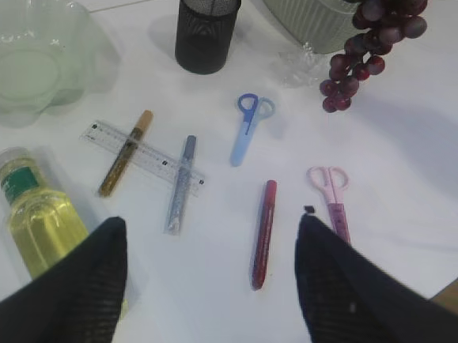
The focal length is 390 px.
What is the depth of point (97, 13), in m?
0.61
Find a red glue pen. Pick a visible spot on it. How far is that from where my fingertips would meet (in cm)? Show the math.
Where the fingertips would meet: pixel (212, 242), depth ≈ 12.0 cm
Red glue pen: pixel (263, 233), depth ≈ 43.5 cm
Ahead = object depth - fingertip depth = 43.5 - 12.0 = 31.5 cm
Right of the fingertips ≈ 6.2 cm
Down from the fingertips ≈ 7.2 cm
Total distance = √(ahead² + right² + down²) = √(31.5² + 6.2² + 7.2²) = 32.9 cm
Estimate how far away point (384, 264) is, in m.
0.45
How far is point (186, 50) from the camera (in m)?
0.55
